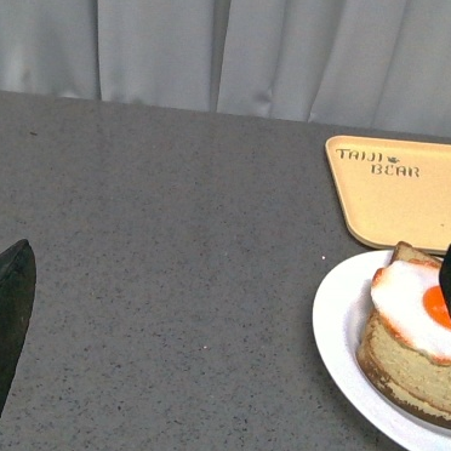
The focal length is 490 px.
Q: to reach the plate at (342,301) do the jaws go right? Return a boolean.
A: True
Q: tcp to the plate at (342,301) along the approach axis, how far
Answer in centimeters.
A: 22.7
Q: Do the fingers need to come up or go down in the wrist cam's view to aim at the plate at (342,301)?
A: down
